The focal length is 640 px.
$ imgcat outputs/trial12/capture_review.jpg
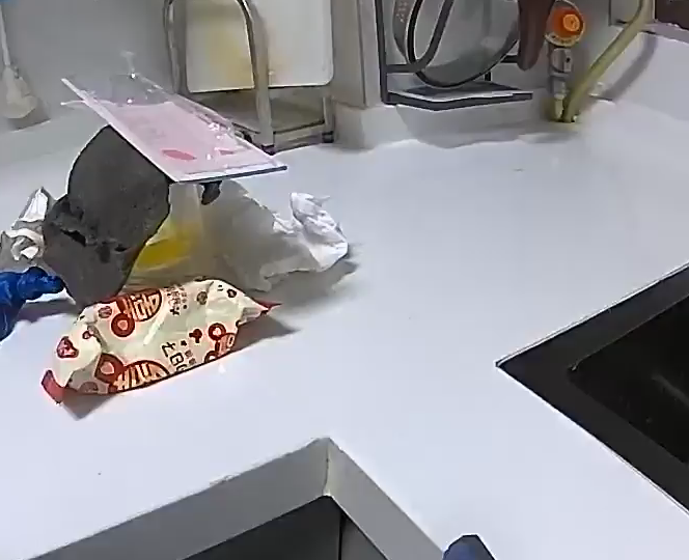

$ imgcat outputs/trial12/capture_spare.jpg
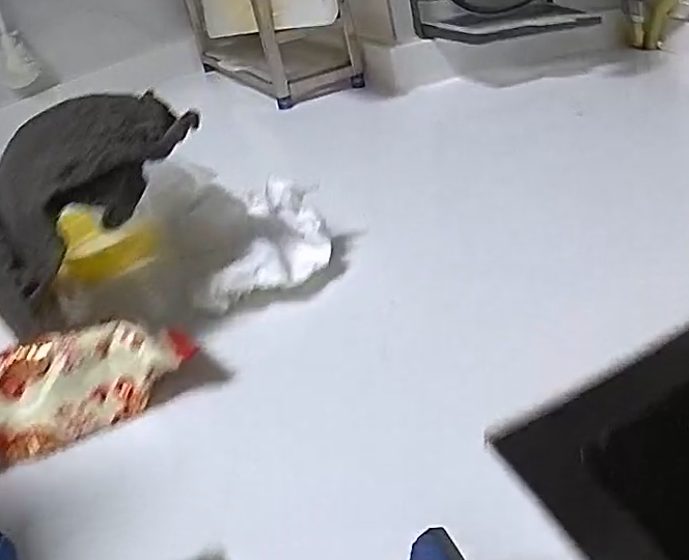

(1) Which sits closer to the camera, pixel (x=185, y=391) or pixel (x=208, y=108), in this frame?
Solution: pixel (x=185, y=391)
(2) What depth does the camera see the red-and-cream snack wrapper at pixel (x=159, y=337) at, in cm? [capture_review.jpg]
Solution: about 29.0 cm
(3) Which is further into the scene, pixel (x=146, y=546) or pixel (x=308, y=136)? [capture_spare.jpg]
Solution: pixel (x=308, y=136)
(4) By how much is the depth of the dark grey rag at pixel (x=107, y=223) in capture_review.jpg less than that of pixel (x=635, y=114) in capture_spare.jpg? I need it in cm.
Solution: 14.2 cm
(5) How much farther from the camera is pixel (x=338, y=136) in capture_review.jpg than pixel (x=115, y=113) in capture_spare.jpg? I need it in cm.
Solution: 39.8 cm
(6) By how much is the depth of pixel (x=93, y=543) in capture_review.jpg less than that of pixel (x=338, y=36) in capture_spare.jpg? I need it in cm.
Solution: 32.0 cm
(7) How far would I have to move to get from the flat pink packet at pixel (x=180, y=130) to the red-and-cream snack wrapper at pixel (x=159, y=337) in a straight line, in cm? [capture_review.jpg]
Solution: about 10.6 cm
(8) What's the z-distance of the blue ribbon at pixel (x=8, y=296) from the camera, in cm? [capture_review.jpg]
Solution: about 32.4 cm
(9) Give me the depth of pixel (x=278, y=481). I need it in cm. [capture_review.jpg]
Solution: about 25.4 cm
